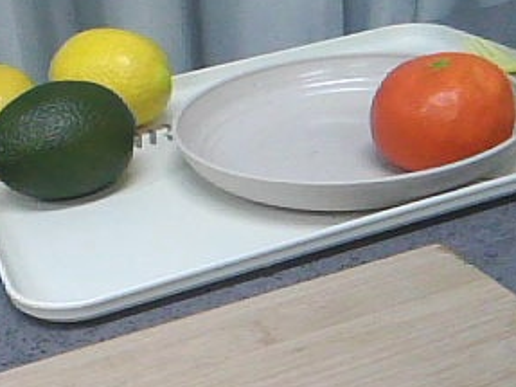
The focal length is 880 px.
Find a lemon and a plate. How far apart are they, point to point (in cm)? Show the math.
Lemon: pixel (123, 60), depth ~ 54.8 cm
Plate: pixel (279, 135), depth ~ 54.9 cm
Gap across the image ~ 10.8 cm
Depth gap = 54.9 - 54.8 = 0.1 cm
Total distance = sqrt(gap across the image**2 + depth gap**2) = sqrt(10.8**2 + 0.1**2) = 10.8 cm
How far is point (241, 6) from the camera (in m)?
0.687
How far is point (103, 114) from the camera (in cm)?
47.6
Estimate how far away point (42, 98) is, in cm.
47.7
